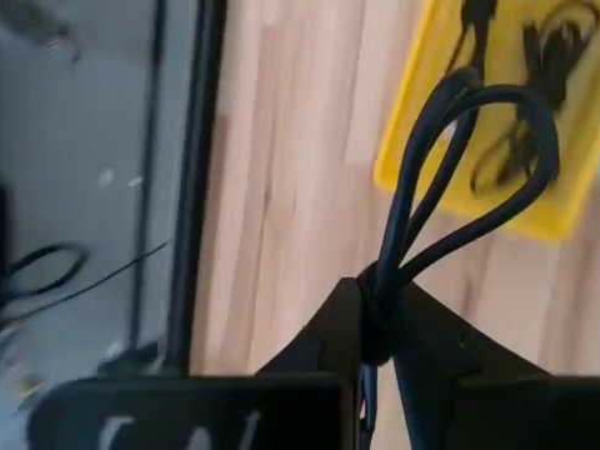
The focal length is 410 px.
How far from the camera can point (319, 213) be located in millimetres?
330

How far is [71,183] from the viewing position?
1.74m

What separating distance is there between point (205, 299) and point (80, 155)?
1567 mm

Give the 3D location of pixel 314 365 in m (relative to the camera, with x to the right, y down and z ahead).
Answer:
(0.002, 0.021, 0.061)

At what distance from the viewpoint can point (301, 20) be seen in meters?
0.33

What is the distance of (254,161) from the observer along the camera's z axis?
1.175 feet

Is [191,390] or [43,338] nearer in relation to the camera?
[191,390]

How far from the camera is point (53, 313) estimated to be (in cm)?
192.7

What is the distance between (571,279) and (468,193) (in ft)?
0.29

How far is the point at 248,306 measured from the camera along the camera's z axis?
370 millimetres

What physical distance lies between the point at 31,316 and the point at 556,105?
2.32 metres

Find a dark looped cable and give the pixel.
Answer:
(406, 188)

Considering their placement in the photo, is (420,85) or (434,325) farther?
(420,85)

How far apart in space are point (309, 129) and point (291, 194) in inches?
2.17

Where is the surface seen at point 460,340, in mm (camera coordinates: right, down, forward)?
(28, 20, 67)

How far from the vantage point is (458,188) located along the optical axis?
24.7cm

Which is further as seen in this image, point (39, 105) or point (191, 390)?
point (39, 105)

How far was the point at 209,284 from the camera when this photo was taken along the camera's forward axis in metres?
0.39
